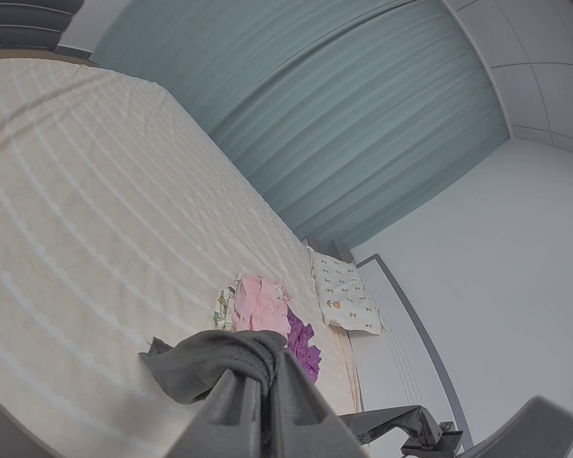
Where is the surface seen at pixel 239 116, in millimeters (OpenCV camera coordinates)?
(-348, -895, 1426)

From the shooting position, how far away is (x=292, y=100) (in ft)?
4.535

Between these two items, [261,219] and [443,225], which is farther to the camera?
[443,225]

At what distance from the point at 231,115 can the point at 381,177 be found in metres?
1.345

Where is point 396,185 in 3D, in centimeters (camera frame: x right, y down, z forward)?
(98.6, -40.1, 165.1)

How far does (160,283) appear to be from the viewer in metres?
0.350

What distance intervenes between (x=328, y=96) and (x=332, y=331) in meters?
1.624

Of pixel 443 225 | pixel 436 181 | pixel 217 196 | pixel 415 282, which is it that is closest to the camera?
pixel 217 196

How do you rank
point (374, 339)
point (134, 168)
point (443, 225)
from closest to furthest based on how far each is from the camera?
point (134, 168) < point (374, 339) < point (443, 225)

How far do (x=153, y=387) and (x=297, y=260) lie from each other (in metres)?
1.015

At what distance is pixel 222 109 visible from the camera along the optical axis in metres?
1.394

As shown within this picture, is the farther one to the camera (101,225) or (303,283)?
(303,283)

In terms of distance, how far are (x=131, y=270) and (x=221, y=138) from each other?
4.798 ft

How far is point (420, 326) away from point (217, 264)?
42.65 inches

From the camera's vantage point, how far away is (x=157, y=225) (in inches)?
17.04

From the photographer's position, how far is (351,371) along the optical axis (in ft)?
2.856

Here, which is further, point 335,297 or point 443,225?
point 443,225

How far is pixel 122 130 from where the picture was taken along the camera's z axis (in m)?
0.488

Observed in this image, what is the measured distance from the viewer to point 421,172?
62.86 inches

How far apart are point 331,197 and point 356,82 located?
3.158ft

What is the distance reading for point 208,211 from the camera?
677mm

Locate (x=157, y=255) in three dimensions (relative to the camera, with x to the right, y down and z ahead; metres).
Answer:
(-0.290, 0.056, 0.385)

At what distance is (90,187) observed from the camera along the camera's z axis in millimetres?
306
